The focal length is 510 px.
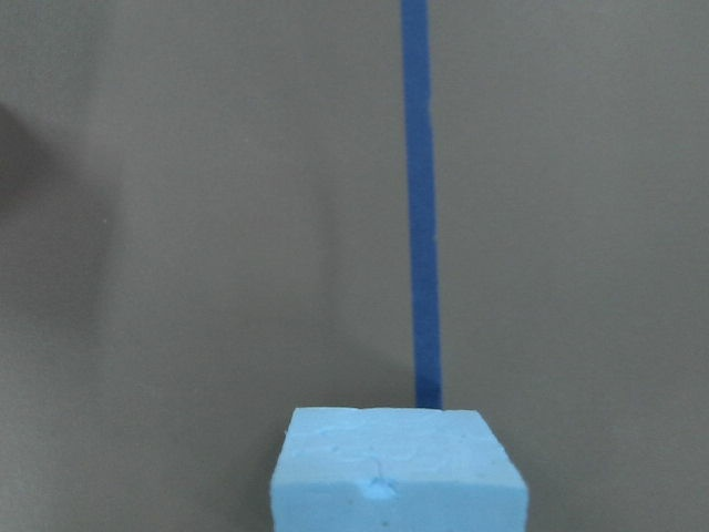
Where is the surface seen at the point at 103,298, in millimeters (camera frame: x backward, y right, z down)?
(-195, -95, 12)

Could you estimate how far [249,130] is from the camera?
0.649 ft

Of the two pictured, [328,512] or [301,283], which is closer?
[328,512]

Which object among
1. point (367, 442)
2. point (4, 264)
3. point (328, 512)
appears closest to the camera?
point (328, 512)

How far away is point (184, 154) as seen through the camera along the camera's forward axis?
196 mm

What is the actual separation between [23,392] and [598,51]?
260 mm

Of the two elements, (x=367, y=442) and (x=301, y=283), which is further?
(x=301, y=283)

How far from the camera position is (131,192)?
195 millimetres

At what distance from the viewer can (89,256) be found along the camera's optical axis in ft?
0.64

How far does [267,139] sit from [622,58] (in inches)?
5.73

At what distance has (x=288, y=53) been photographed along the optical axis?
199 millimetres

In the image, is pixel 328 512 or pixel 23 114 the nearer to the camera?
pixel 328 512

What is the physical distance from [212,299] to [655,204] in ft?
0.59

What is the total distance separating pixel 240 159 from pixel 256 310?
0.06 meters

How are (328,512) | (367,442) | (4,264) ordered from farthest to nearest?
1. (4,264)
2. (367,442)
3. (328,512)

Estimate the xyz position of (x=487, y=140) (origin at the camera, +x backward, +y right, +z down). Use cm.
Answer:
(-20.3, 5.3, -5.1)

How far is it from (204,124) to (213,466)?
0.13 m

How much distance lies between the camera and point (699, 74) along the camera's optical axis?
20.9 cm

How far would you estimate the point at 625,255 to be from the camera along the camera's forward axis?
0.675 ft

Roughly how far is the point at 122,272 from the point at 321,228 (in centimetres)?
7.7

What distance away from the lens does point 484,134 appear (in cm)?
20.3

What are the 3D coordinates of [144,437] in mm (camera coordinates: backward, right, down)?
(-195, -80, 64)

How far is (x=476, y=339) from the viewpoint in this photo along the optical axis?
0.20m
